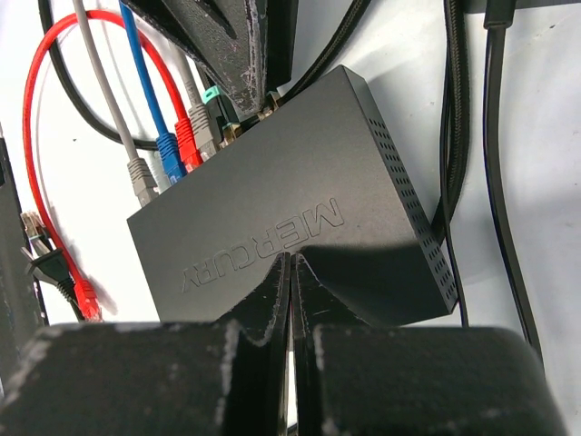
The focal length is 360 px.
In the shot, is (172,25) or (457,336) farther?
(172,25)

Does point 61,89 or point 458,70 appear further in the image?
point 61,89

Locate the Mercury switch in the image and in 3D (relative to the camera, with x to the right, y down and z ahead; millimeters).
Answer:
(299, 200), at (2, -9, 154)

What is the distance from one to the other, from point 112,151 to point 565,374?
293 mm

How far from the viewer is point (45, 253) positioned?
308mm

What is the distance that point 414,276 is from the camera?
0.132 m

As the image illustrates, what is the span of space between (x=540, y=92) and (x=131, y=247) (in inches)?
10.20

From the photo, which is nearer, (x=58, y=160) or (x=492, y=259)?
(x=492, y=259)

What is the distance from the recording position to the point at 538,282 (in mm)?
136

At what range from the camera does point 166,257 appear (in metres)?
0.203

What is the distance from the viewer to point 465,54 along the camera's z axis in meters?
0.137

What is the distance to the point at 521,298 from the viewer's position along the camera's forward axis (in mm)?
135

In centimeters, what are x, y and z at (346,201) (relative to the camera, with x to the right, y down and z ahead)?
(2.1, -0.8, 14.3)

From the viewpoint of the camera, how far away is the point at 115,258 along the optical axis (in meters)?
0.273

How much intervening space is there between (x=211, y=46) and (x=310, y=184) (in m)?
0.069

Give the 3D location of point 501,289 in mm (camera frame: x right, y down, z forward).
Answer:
(84, 28, 143)

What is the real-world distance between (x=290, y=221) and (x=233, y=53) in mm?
73

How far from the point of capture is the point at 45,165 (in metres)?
0.313
